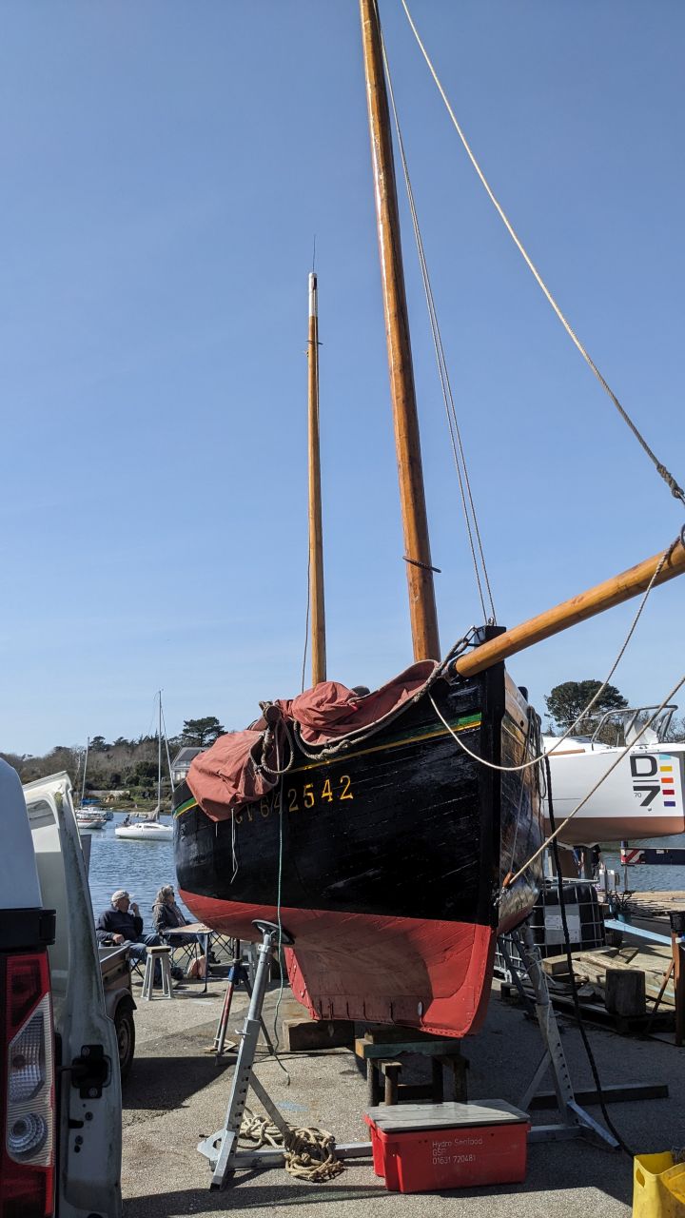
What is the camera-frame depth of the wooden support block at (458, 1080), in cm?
641.0
